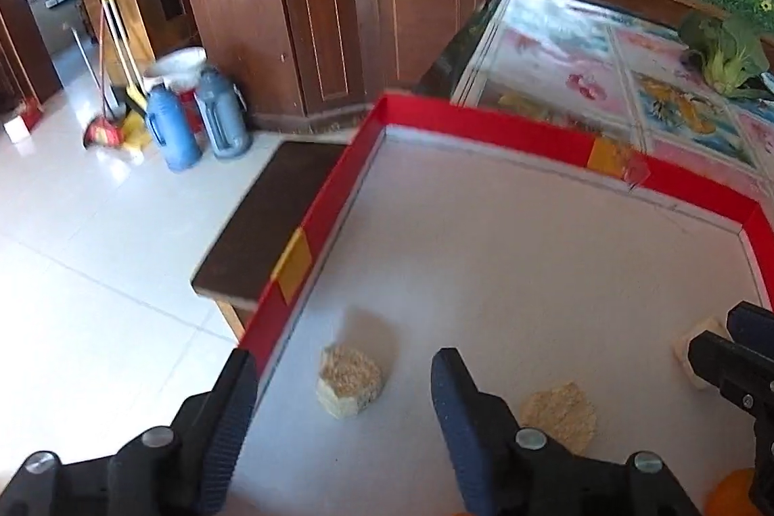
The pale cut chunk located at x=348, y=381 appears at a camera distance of 13 centimetres.
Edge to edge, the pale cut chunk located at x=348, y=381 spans 2 centimetres.
